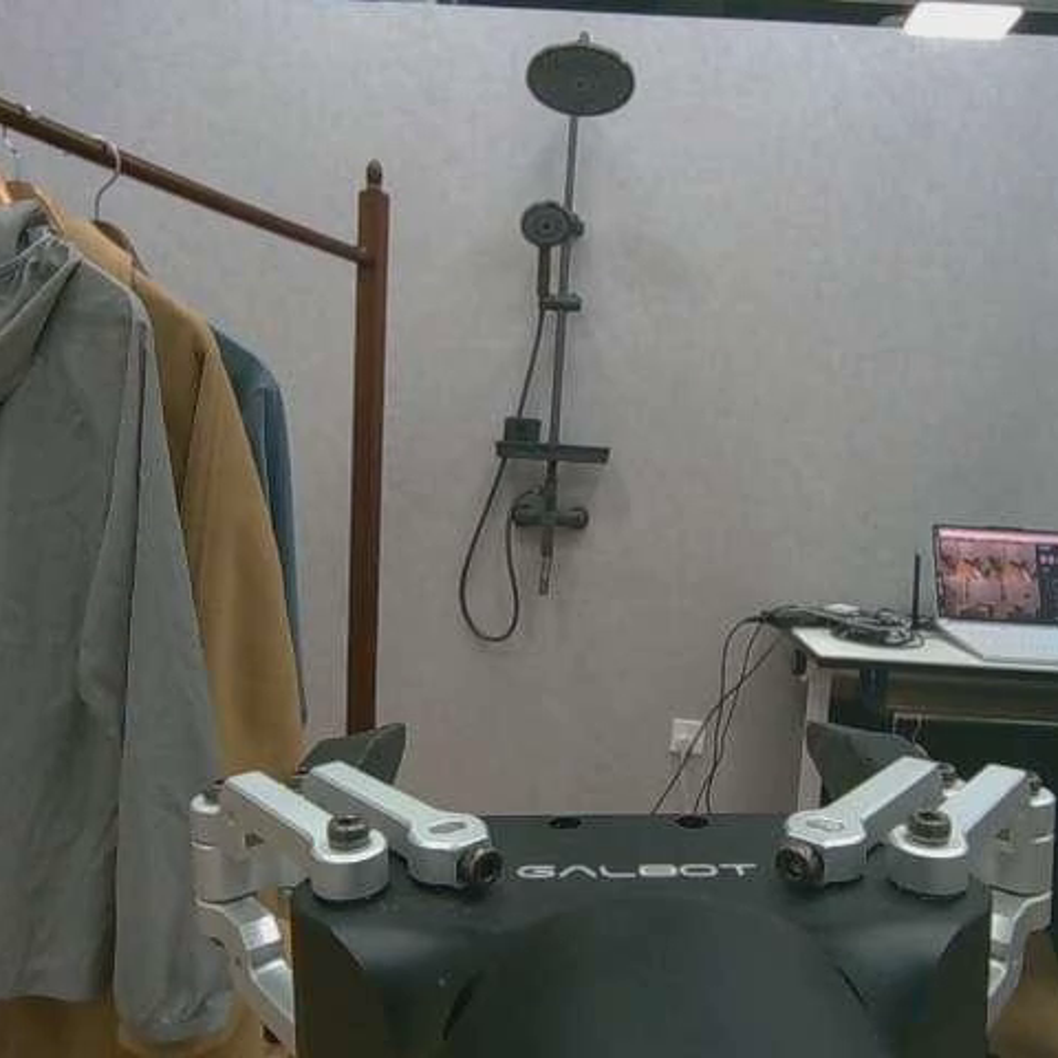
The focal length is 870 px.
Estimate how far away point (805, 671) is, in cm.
205.1
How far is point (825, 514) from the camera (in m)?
2.22
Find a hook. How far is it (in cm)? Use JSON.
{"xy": [115, 159], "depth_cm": 89.8}
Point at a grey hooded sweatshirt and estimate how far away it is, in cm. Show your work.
Location: (58, 677)
Edge pixels: (33, 202), (75, 999)
Size in pixels = sqrt((75 - 33)^2 + (999 - 202)^2) = 798 px
Real size ≈ 71.5 cm
Depth = focal length * real size / size in pixels = 870 * 71.5 / 798 = 78.0 cm
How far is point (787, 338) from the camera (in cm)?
217.7
